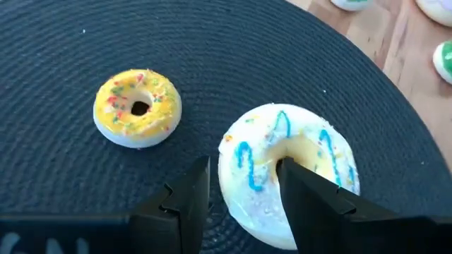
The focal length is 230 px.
[request] Which edge should a side-to-side scan start from, left or right, if the white donut at (278, 131) is meant to come after the tiny yellow-iced donut at (137, 109)?
[reply] Left
[request] If a scanner moves across this frame left to right, which of the white donut at (278, 131) or the tiny yellow-iced donut at (137, 109) gets scanned earlier?
[reply] The tiny yellow-iced donut
